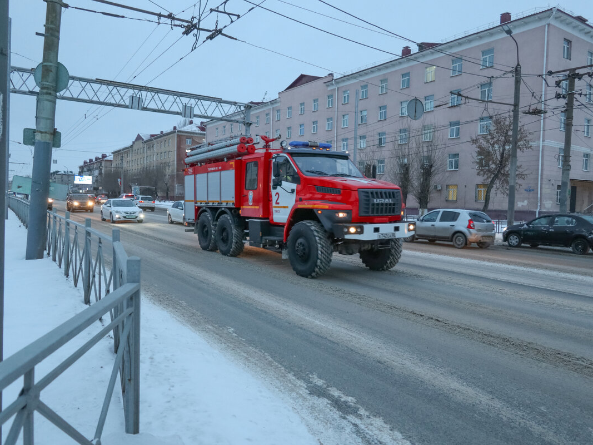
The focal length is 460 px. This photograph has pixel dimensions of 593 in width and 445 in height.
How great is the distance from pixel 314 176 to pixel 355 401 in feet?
22.1

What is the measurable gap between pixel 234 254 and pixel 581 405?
10.00 m

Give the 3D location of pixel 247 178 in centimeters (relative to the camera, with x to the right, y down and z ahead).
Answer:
(-132, -118, 1258)

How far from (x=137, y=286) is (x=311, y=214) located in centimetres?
756

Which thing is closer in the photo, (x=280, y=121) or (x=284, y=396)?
(x=284, y=396)

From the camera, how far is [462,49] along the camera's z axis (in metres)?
36.8

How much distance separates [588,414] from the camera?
3795mm

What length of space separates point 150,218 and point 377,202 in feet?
89.3

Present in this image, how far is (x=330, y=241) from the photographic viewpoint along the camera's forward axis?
9840mm

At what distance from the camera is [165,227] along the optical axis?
24539mm

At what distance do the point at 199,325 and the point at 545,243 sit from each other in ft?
51.7

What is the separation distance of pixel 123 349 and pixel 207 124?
77.0 metres

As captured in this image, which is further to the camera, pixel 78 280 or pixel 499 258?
pixel 499 258

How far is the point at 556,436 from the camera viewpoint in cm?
345

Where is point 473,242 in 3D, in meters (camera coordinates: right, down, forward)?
(6.65, 0.74, 17.25)

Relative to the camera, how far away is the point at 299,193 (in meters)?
10.4

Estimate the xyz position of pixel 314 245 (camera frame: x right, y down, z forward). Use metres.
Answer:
(0.38, 0.46, 9.49)

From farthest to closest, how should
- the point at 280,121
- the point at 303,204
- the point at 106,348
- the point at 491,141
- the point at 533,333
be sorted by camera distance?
the point at 280,121
the point at 491,141
the point at 303,204
the point at 533,333
the point at 106,348

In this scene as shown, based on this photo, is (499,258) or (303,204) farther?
(499,258)

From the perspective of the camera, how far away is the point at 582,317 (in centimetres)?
689

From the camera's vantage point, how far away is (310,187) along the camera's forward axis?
10121 millimetres

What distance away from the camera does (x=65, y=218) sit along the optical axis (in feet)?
30.7

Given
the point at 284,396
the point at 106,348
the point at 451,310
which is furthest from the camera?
the point at 451,310
